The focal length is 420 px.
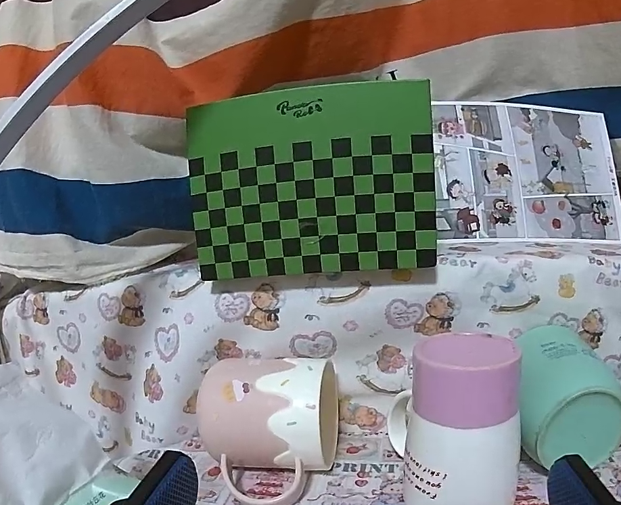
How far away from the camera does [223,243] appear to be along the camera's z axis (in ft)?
0.993

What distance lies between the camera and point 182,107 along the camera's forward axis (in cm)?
36.5

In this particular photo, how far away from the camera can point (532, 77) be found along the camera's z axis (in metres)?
0.392

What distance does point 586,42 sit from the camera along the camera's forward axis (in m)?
0.354

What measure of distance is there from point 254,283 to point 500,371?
0.194 meters

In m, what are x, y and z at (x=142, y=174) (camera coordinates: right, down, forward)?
(-0.160, -0.079, 0.370)

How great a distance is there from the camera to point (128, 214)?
37.5 cm

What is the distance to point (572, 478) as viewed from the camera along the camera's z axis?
75 mm

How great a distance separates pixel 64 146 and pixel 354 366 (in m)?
0.343

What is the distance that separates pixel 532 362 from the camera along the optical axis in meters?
0.254

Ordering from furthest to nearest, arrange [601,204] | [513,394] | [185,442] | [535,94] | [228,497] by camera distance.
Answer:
[535,94] > [601,204] > [185,442] > [228,497] > [513,394]

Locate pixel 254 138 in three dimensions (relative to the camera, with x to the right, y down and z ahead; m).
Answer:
(-0.040, -0.081, 0.285)

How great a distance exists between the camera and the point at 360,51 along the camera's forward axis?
1.262 feet

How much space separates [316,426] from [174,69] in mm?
344

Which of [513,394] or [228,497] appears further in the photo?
[228,497]

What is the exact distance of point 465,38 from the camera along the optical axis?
388mm

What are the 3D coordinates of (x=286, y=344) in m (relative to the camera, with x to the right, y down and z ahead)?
(-0.019, 0.072, 0.322)

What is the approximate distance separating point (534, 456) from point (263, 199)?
258 millimetres

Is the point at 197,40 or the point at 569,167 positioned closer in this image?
the point at 197,40

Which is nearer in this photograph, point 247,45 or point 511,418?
point 511,418

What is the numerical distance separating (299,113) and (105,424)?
1.168ft

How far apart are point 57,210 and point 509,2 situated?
0.504m

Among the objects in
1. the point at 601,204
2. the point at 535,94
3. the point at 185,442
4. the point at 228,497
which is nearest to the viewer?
the point at 228,497
